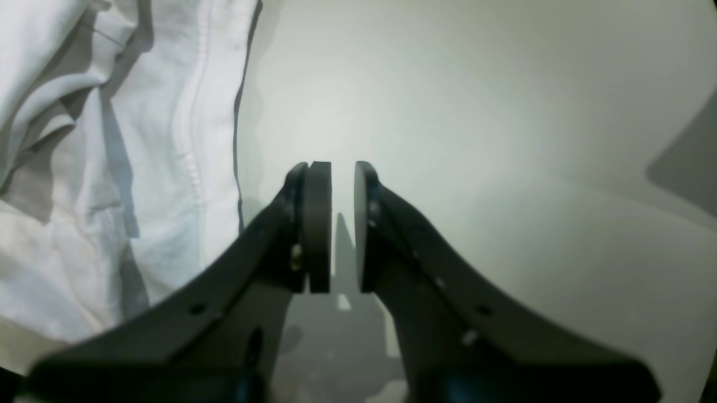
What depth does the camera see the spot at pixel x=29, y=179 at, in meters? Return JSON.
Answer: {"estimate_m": 0.144}
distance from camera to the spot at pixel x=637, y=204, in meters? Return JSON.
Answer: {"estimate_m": 0.205}
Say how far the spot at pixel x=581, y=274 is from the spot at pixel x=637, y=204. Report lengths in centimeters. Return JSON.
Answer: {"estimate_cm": 6.3}
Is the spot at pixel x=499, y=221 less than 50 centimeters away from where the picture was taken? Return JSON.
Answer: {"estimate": true}
